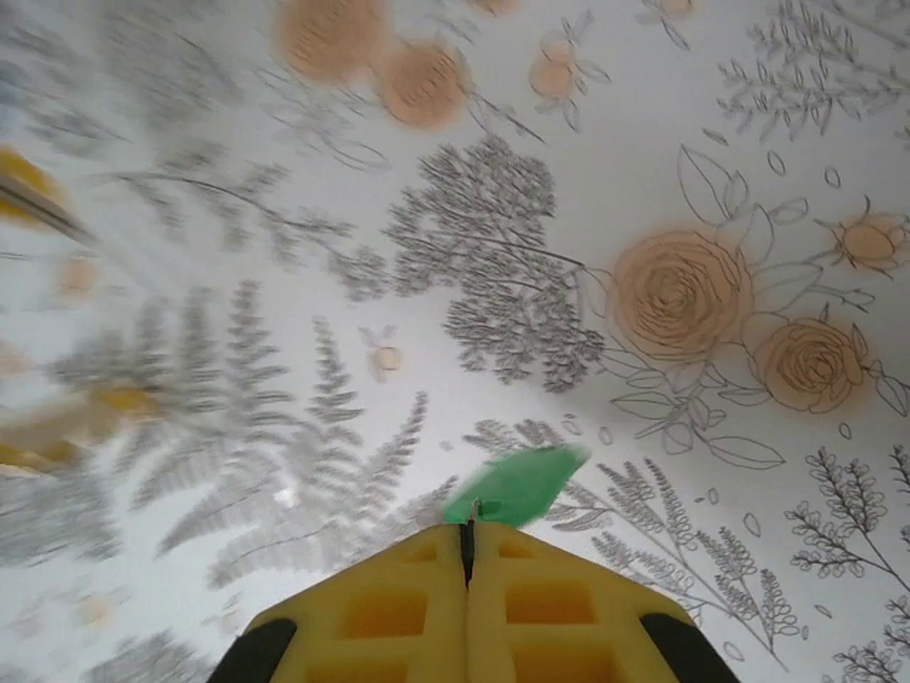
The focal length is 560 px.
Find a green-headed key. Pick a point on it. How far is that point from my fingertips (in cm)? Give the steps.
Where the fingertips would meet: pixel (466, 552), depth ≈ 9.3 cm
Green-headed key: pixel (519, 484), depth ≈ 17.0 cm
Ahead = object depth - fingertip depth = 17.0 - 9.3 = 7.7 cm
Right of the fingertips ≈ 1.7 cm
Down from the fingertips ≈ 0.8 cm
Total distance = √(ahead² + right² + down²) = √(7.7² + 1.7² + 0.8²) = 7.9 cm
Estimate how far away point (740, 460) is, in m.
0.160
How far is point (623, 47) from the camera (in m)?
0.170
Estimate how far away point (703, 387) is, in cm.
16.2
